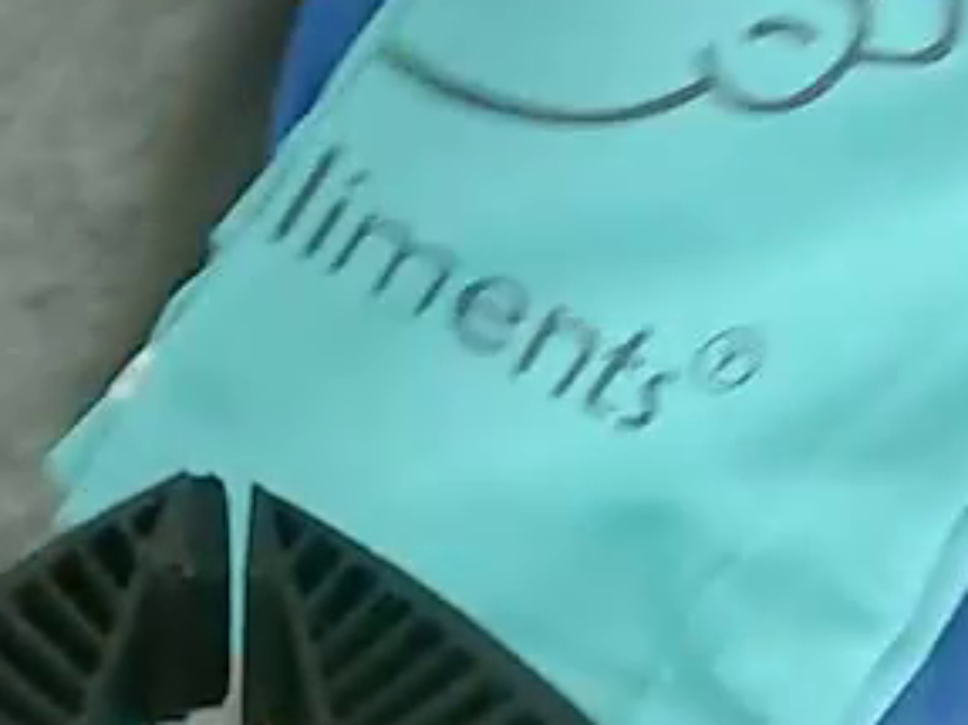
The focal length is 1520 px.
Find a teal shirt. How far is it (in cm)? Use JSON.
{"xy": [703, 257], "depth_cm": 25.9}
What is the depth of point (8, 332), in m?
0.292
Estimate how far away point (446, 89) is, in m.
0.253
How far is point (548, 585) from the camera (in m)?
0.253
